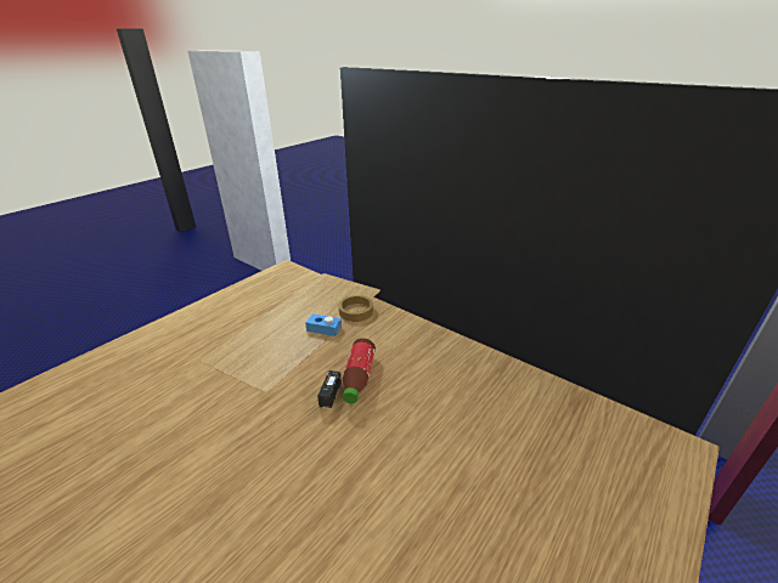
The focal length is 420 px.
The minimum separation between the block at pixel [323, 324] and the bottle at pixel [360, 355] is 8.5 centimeters.
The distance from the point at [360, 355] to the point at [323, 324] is 17.5 centimeters.
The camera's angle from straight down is 58°.
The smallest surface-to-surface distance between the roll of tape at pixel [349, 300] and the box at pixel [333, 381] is 22.1 centimeters.
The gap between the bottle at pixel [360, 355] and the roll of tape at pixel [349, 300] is 13.1 centimeters.
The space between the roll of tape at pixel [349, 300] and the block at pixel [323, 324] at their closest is 3.0 centimeters.
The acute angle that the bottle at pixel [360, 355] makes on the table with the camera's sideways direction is 83°.
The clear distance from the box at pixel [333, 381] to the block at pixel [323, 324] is 15.6 centimeters.
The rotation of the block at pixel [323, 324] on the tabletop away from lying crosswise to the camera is 16°.
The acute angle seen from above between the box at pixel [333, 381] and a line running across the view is 79°.
